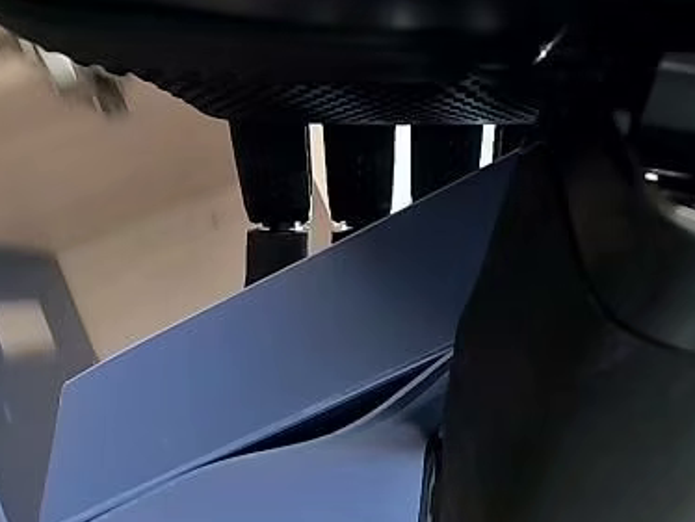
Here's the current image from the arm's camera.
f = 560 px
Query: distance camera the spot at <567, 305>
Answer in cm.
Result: Roughly 6.6 cm.
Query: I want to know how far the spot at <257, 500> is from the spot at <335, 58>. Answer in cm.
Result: approx 9.9 cm
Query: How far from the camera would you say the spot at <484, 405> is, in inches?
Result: Looks like 3.3 in.
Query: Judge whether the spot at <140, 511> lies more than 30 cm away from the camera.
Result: no
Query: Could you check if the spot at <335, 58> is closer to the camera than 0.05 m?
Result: no
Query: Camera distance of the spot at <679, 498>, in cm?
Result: Approximately 7.4 cm.
